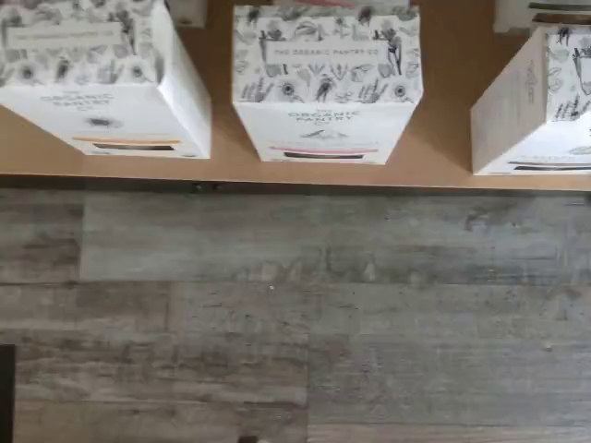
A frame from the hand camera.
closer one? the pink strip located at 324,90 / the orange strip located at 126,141 the pink strip
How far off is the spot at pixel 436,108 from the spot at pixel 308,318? 248mm
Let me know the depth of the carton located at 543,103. 352mm
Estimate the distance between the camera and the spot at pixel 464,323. 582mm
